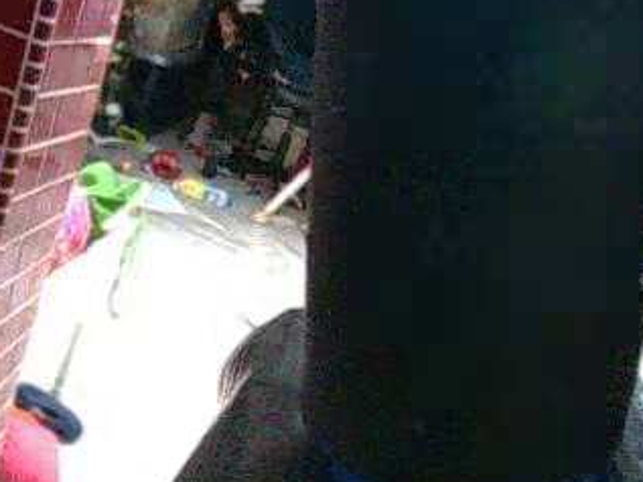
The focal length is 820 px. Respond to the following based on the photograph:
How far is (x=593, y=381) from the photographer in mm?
55

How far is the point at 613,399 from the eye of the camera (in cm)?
5.7

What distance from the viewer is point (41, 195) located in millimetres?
842

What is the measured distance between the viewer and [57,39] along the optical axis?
0.739 m

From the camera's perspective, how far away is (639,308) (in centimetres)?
5.6

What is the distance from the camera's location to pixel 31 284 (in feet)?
2.993

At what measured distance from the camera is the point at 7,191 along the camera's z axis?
2.495ft

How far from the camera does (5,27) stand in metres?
0.719
